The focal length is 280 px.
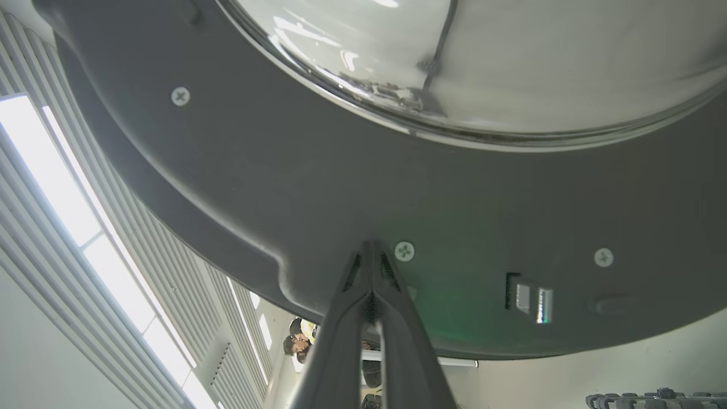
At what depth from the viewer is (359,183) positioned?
10.5cm

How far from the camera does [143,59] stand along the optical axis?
109 millimetres

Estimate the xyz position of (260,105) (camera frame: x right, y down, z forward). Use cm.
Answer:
(-4.0, -3.8, 10.9)

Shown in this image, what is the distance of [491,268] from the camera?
0.101m

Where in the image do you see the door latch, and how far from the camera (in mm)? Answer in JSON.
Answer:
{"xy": [531, 296], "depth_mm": 103}

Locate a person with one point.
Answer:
(300, 345)

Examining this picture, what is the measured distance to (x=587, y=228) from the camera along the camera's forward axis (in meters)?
0.104

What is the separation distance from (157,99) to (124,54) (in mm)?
25

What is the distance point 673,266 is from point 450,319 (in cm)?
9.4

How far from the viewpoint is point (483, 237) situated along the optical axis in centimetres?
10.2

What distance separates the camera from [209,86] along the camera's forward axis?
109 millimetres

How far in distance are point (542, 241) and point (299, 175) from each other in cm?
9.4

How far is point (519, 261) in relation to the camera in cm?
10.2

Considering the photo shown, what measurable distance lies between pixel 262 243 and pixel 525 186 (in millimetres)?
102

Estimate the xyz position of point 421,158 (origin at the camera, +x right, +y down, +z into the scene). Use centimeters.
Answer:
(2.3, -1.7, 10.8)

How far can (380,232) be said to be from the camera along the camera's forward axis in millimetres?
103
